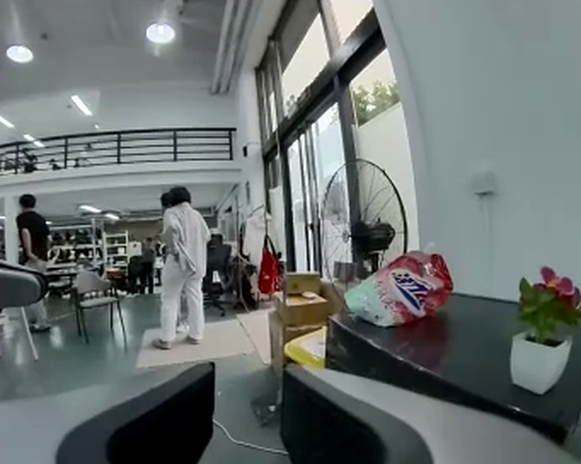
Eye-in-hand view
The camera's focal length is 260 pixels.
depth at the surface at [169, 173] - 4678 mm.
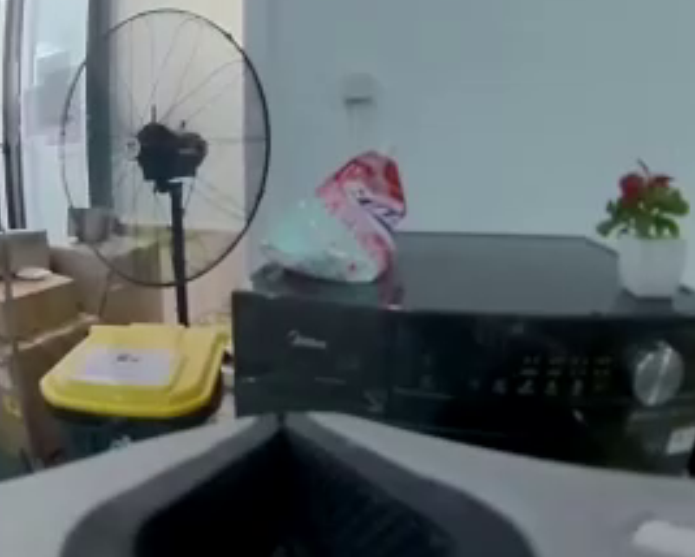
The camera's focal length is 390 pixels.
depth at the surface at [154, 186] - 1007 mm.
